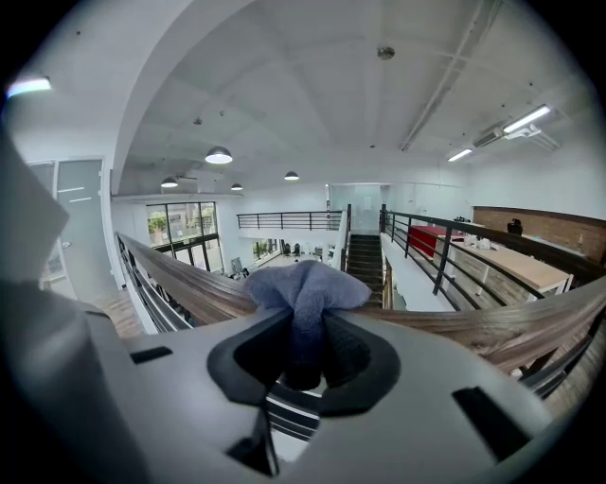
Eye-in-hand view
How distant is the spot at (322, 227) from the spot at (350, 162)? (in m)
3.24 m.
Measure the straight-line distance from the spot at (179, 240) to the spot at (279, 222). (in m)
5.11 m.
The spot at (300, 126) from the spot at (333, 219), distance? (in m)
4.20 m.
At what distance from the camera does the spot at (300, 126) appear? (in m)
3.76 m.
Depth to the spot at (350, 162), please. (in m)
5.48 m.
